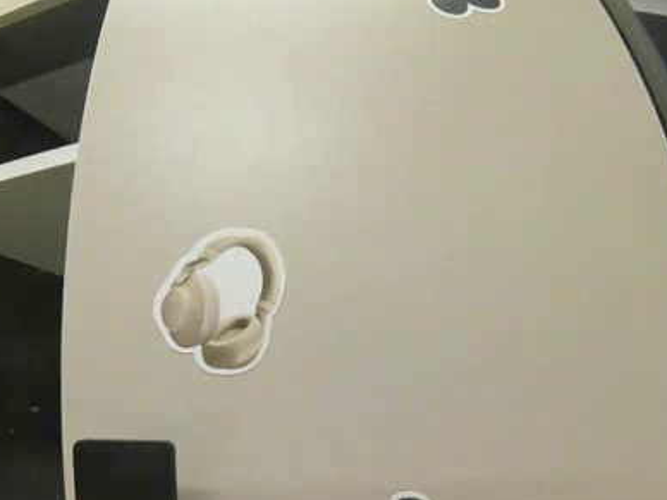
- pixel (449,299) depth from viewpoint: 0.193m
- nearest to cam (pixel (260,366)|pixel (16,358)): pixel (260,366)
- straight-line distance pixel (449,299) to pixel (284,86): 0.127m
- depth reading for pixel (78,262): 0.215m
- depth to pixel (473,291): 0.193m
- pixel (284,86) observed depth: 0.235m
